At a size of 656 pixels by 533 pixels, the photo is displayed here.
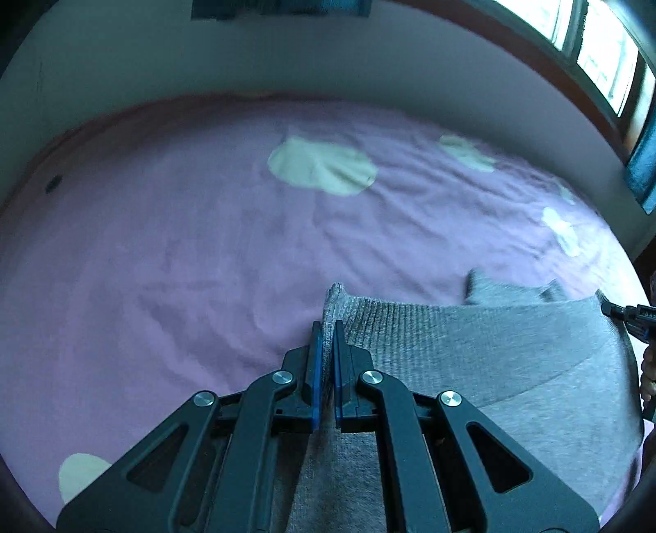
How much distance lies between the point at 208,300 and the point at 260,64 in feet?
1.31

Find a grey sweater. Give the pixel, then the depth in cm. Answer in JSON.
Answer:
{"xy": [472, 349], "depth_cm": 13.9}

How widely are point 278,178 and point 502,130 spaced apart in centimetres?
51.1

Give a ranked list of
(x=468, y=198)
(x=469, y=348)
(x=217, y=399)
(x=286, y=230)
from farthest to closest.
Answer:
(x=468, y=198)
(x=286, y=230)
(x=469, y=348)
(x=217, y=399)

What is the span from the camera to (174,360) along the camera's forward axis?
0.356ft

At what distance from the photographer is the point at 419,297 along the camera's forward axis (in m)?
0.15

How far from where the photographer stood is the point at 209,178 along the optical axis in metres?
0.19

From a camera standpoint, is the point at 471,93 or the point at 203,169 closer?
the point at 203,169

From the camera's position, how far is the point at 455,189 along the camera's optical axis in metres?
0.24

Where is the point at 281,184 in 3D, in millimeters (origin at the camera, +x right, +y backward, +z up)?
(-37, -195, 70)

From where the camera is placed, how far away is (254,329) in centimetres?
12.7

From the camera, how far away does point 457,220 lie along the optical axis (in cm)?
20.9

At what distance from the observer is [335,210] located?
186mm

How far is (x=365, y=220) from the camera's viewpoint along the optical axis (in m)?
0.18

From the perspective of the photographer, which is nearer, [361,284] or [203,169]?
[361,284]

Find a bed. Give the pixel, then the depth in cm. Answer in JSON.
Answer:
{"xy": [172, 254], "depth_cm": 14.4}

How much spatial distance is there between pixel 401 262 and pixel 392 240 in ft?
0.06

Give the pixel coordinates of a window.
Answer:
(595,49)

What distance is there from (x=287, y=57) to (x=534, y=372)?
502 millimetres

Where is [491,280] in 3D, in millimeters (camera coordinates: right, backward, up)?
(131, -176, -6)
